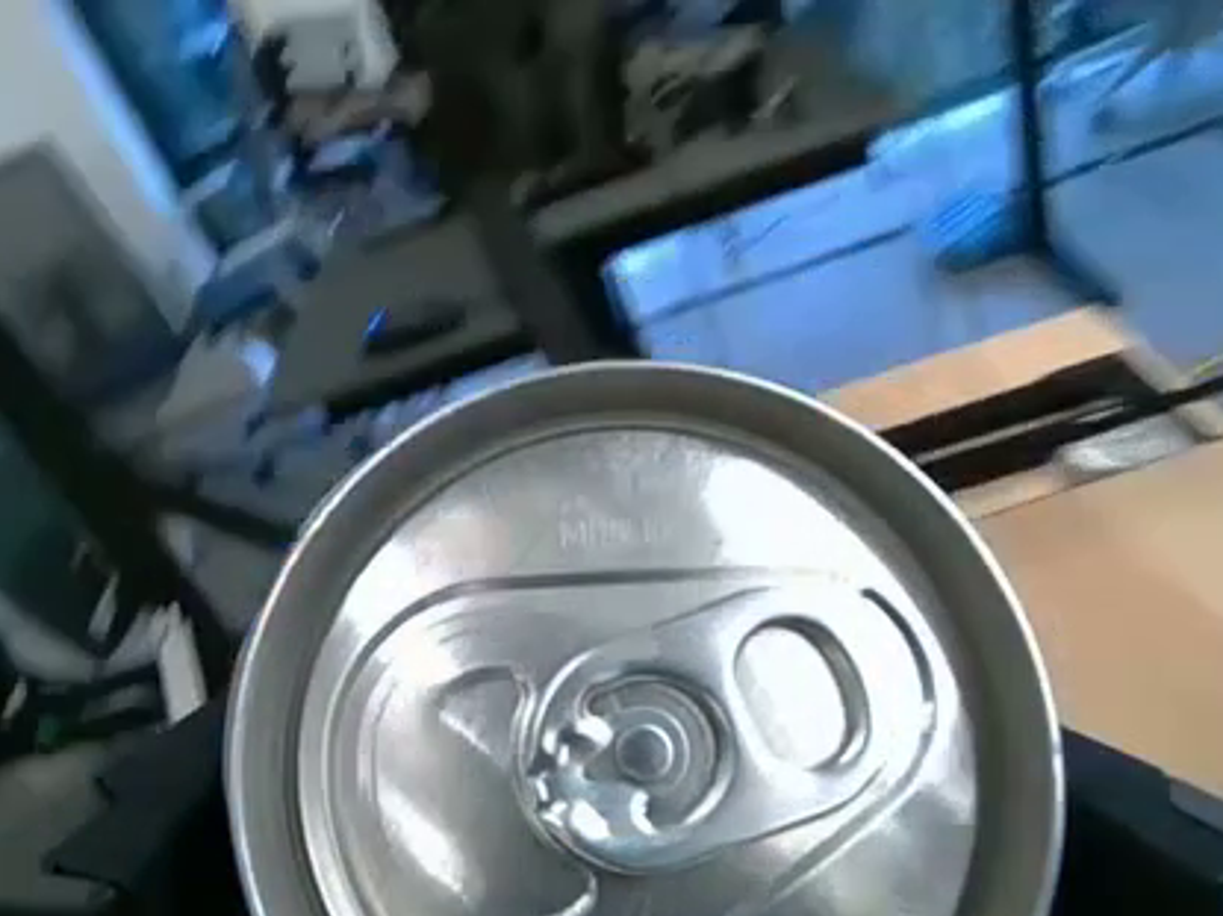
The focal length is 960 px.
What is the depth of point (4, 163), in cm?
290.2
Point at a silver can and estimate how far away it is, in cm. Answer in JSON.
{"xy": [643, 734], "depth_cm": 6.4}
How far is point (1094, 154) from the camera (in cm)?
283.0
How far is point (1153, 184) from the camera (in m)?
2.60
